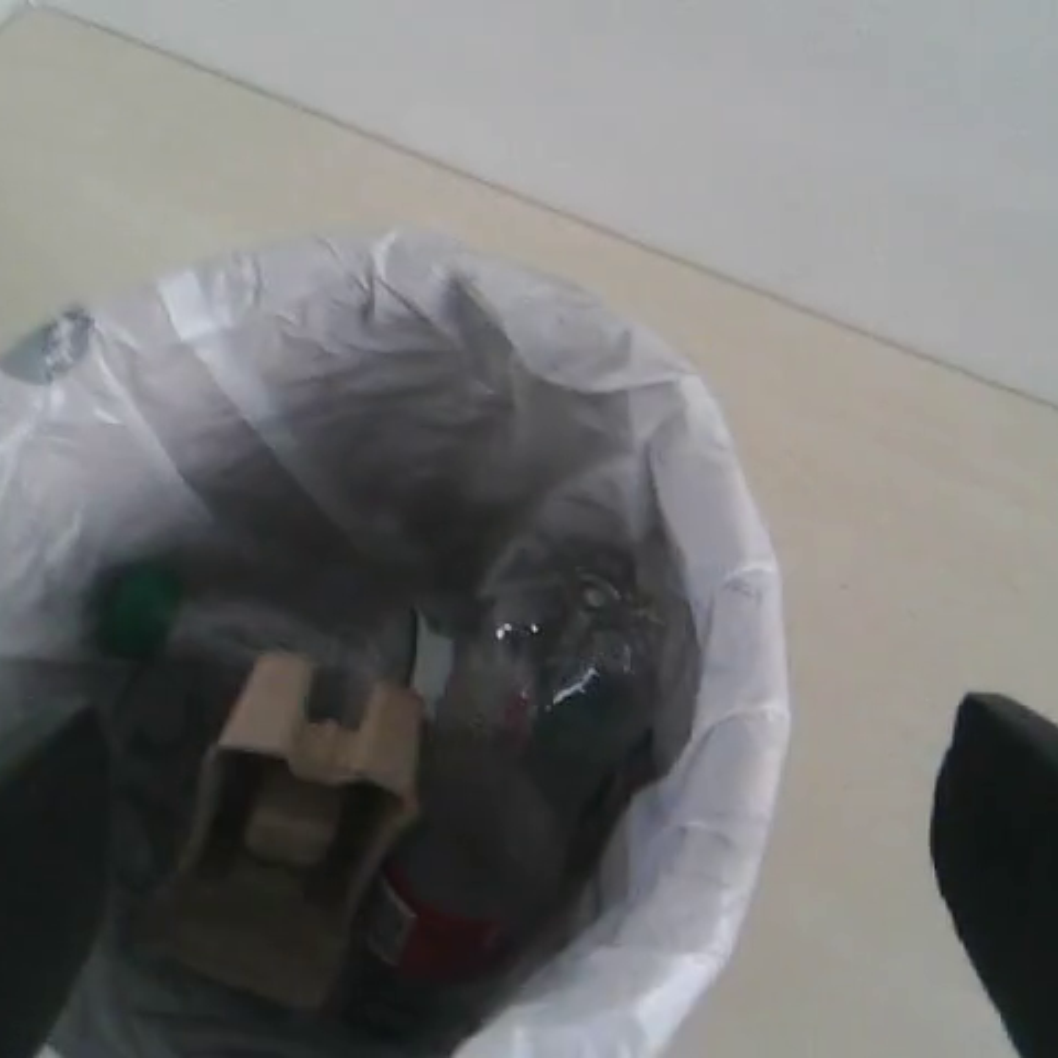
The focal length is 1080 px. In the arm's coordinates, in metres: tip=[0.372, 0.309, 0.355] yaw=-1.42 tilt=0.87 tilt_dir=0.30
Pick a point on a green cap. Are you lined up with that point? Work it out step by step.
Green cap: pixel (142, 607)
Going straight down, the gripper lands at: (609, 919)
Gap right in the picture ≈ -0.168 m
Gap up in the picture ≈ 0.114 m
Picture right, in the arm's axes = (cos(yaw), sin(yaw)) = (cos(-1.42), sin(-1.42)) = (0.150, -0.989)
Picture up, in the arm's axes = (-sin(yaw), cos(yaw)) = (0.989, 0.150)
Move = gap right × picture right + gap up × picture up = -0.168 × (0.150, -0.989) + 0.114 × (0.989, 0.150) = (0.088, 0.183) m
Goal = tip + move = (0.372, 0.309) + (0.088, 0.183) = (0.460, 0.492) m
Length of the move = √(0.088² + 0.183²) = 0.203 m
Lined up (within 0.02 m)? 0.203 ≥ 0.02, so no
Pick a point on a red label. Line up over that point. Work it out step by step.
Red label: pixel (459, 922)
Going straight down, the gripper lands at: (609, 919)
Gap right in the picture ≈ -0.057 m
Gap up in the picture ≈ 0.016 m
Picture right, in the arm's axes = (cos(yaw), sin(yaw)) = (cos(-1.42), sin(-1.42)) = (0.150, -0.989)
Picture up, in the arm's axes = (-sin(yaw), cos(yaw)) = (0.989, 0.150)
Move = gap right × picture right + gap up × picture up = -0.057 × (0.150, -0.989) + 0.016 × (0.989, 0.150) = (0.007, 0.059) m
Goal = tip + move = (0.372, 0.309) + (0.007, 0.059) = (0.379, 0.368) m
Length of the move = √(0.007² + 0.059²) = 0.059 m
Lined up before the move (within 0.02 m)? 0.059 ≥ 0.02, so no
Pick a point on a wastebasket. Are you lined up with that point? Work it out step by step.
Wastebasket: pixel (724, 664)
Going straight down, the gripper lands at: (609, 919)
Gap right in the picture ≈ 0.027 m
Gap up in the picture ≈ 0.053 m
Picture right, in the arm's axes = (cos(yaw), sin(yaw)) = (cos(-1.42), sin(-1.42)) = (0.150, -0.989)
Picture up, in the arm's axes = (-sin(yaw), cos(yaw)) = (0.989, 0.150)
Move = gap right × picture right + gap up × picture up = 0.027 × (0.150, -0.989) + 0.053 × (0.989, 0.150) = (0.056, -0.019) m
Goal = tip + move = (0.372, 0.309) + (0.056, -0.019) = (0.428, 0.290) m
Length of the move = √(0.056² + (-0.019)²) = 0.059 m
Lined up (within 0.02 m)? 0.059 ≥ 0.02, so no
